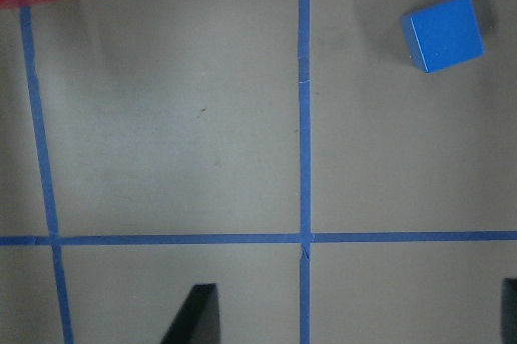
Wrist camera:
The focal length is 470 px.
Q: How far off is the blue block @ 442,33 from the fingertips in each gripper direction?
A: 8.2 cm to the right / 10.6 cm up / 22.1 cm forward
